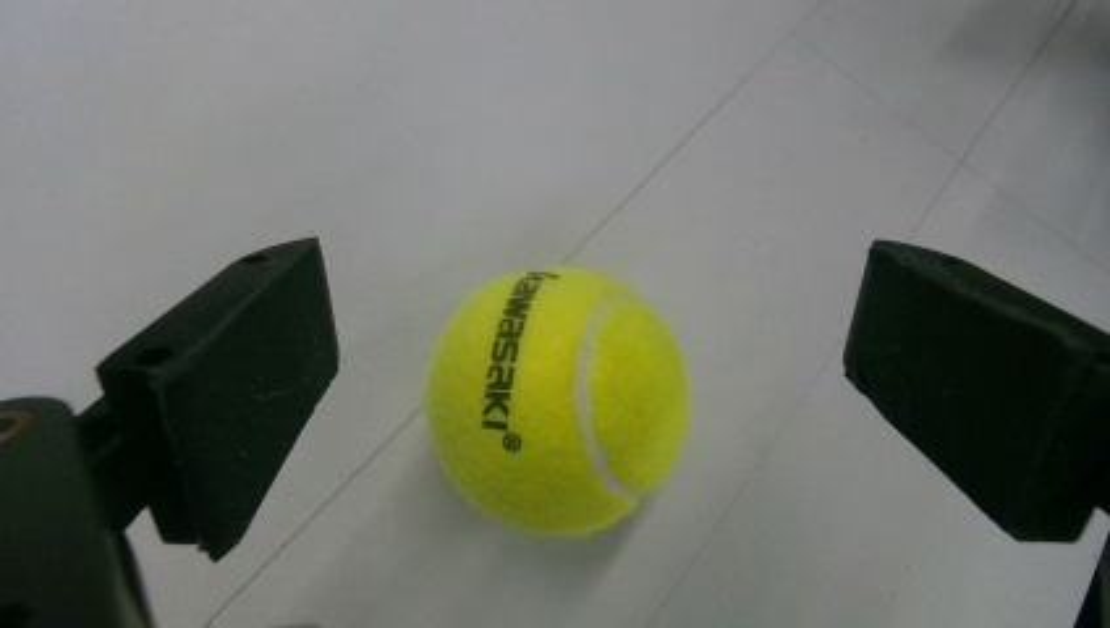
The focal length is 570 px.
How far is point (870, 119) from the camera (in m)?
0.247
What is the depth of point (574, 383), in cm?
11.9
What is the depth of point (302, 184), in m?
0.191
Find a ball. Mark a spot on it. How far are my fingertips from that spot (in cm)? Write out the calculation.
Where the fingertips would meet: pixel (580, 289), depth ≈ 10.8 cm
Ball: pixel (556, 399), depth ≈ 11.7 cm
Forward = object depth - fingertip depth = 11.7 - 10.8 = 0.9 cm
Right of the fingertips ≈ -0.4 cm
Down from the fingertips ≈ 2.2 cm
Straight-line distance = sqrt(forward^2 + right^2 + down^2) = sqrt(0.9^2 + (-0.4)^2 + 2.2^2) = 2.4 cm
